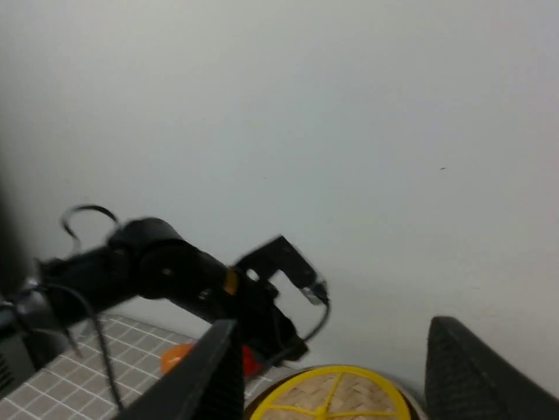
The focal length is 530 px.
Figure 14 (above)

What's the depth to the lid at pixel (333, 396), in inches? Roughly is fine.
29 in
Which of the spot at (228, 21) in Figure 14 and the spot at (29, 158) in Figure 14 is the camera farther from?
the spot at (29, 158) in Figure 14
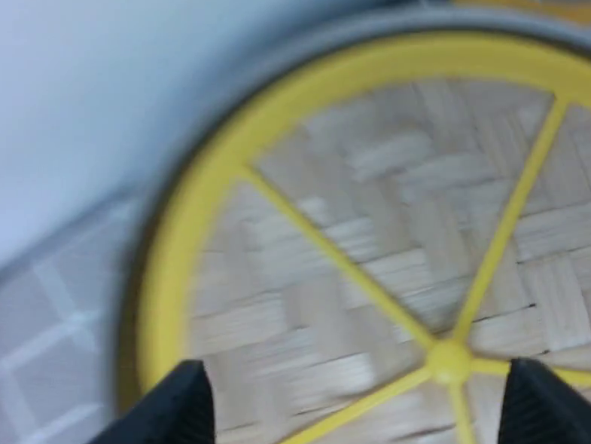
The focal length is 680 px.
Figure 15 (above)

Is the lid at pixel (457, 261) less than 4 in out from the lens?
no
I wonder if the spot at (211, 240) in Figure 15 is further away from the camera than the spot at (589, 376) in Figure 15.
yes
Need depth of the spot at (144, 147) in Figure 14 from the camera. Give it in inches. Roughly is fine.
34 in
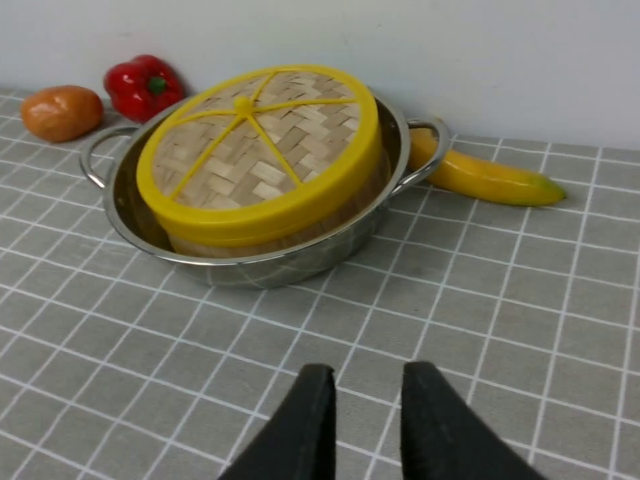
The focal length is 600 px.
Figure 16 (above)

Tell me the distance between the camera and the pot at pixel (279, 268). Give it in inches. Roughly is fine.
19 in
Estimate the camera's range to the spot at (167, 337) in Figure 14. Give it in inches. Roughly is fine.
42 in
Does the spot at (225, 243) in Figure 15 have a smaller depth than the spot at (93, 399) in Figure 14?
yes
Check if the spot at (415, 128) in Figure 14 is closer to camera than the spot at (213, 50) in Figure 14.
yes
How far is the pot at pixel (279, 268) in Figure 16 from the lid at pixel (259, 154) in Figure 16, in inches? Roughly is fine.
4 in
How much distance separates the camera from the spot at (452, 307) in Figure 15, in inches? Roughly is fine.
9 in
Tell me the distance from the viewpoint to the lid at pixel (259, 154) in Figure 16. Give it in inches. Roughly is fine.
20 in
